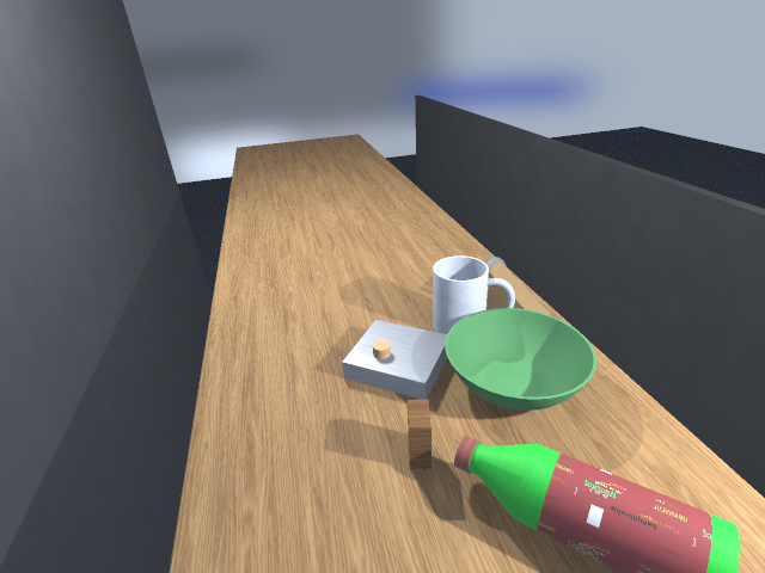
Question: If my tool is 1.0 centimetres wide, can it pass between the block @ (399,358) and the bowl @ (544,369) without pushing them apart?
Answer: yes

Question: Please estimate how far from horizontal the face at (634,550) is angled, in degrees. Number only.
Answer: 62

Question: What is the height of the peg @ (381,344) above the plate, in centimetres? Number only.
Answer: 1.4

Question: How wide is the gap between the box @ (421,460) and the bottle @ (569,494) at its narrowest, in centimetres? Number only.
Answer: 2.6

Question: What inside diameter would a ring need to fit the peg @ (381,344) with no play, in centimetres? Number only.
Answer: 2.1

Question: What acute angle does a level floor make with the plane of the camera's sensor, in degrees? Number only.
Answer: 60

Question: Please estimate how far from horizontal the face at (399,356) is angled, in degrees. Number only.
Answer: 0

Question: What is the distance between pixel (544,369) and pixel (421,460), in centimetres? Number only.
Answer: 20.4

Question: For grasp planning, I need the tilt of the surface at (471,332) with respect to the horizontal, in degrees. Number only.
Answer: 61

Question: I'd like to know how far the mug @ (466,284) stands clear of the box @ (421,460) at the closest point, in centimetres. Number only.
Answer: 17.4

